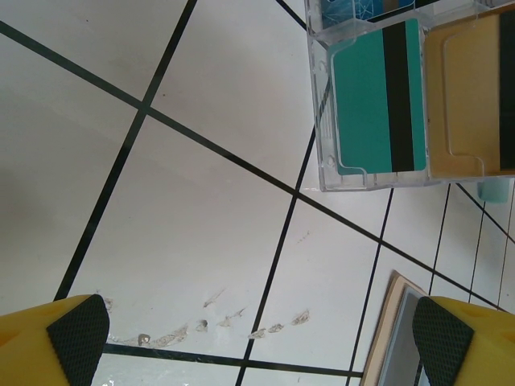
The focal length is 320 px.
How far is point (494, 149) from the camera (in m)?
0.181
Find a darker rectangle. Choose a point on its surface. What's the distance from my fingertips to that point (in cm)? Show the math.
Where the fingertips would meet: at (260, 310), depth ≈ 9.4 cm
Darker rectangle: at (394, 34), depth ≈ 18.1 cm
Forward = object depth − fingertip depth = 18.1 − 9.4 = 8.7 cm
Right of the fingertips ≈ 7.8 cm
Down from the fingertips ≈ -12.7 cm
Straight-line distance = √(forward² + right² + down²) = √(8.7² + 7.8² + (-12.7)²) = 17.3 cm
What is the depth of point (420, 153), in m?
0.182
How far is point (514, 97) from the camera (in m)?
0.174
